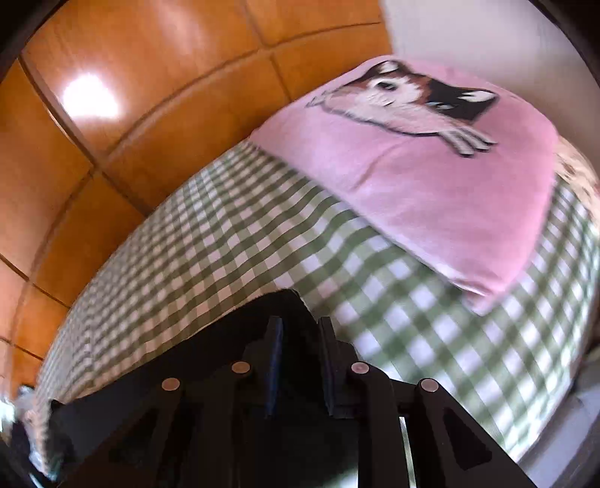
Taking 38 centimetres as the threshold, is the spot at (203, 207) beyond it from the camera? no
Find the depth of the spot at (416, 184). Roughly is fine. 14 centimetres
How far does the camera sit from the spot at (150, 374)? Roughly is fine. 16 centimetres
